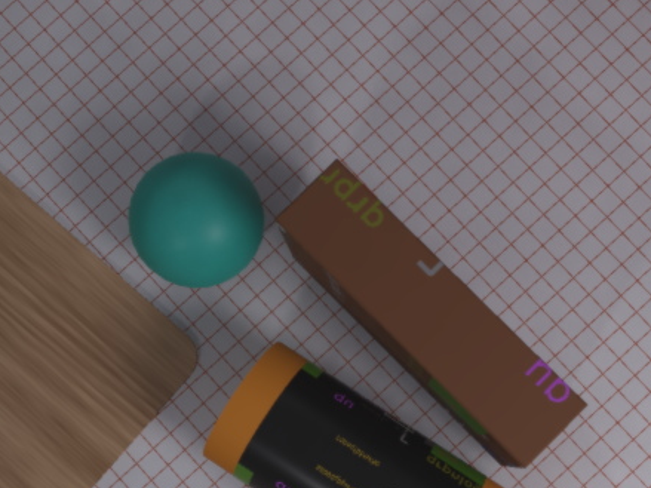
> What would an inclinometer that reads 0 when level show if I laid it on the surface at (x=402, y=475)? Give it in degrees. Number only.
21
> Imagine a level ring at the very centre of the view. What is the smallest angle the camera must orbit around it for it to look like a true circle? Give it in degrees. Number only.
12
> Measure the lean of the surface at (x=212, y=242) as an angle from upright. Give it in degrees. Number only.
52
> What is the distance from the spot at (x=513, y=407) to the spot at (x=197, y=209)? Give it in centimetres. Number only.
14.6
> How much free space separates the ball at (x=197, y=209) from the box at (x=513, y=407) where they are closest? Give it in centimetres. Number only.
1.2
